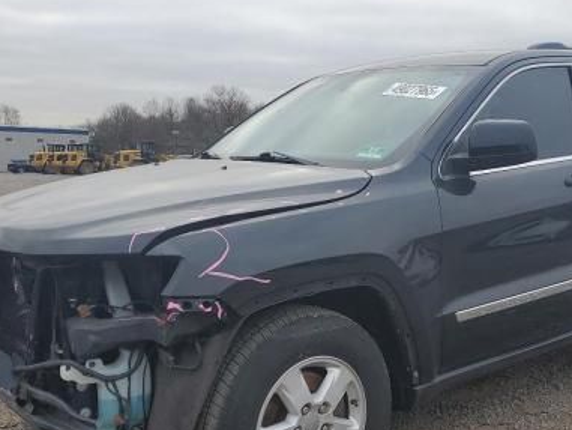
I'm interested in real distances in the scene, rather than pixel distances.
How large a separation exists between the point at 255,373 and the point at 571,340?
2.04m

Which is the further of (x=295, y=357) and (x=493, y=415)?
(x=493, y=415)

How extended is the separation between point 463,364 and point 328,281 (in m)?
0.91

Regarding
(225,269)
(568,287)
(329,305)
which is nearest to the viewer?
(225,269)

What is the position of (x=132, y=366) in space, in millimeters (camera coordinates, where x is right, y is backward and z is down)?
(-519, -2714, 514)

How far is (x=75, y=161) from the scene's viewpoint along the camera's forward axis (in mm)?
62132

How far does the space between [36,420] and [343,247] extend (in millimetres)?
1268

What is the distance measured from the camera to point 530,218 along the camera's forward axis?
3.68 m

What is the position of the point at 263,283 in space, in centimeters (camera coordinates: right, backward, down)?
(-8, -277, 24)

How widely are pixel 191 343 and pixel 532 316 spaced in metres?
1.82

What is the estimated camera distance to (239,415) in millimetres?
2728

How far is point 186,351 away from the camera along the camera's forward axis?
8.90 ft

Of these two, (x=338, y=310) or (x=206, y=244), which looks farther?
(x=338, y=310)

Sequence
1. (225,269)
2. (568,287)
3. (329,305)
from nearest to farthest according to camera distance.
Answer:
(225,269), (329,305), (568,287)

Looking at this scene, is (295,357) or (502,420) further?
(502,420)

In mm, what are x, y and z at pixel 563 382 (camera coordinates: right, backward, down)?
(1675, -4624, 1007)

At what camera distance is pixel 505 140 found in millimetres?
3397

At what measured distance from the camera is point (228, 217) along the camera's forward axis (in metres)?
2.84

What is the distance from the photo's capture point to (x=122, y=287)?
9.07 feet

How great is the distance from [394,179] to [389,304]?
52 cm

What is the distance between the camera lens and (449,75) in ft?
12.7

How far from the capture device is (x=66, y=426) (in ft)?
9.14

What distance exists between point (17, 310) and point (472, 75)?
2.29m
